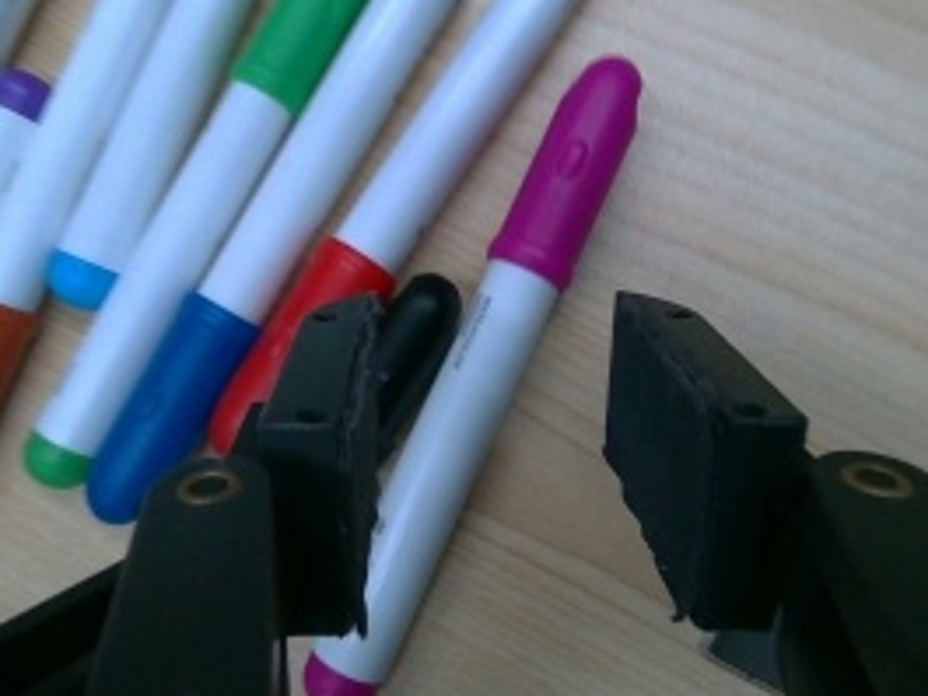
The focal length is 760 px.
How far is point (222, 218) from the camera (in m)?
0.153
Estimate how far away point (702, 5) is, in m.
0.163
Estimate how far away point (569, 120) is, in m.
0.149
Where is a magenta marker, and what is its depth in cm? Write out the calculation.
Position in the image: (593, 127)
Opposite edges: (444, 371), (511, 402)
Apparent size = √((511 − 444)² + (402 − 371)²) = 74 px
Real size ≈ 1.4 cm
Distance from the camera = focal length × real size ÷ apparent size = 760 × 1.4 ÷ 74 = 14.4 cm
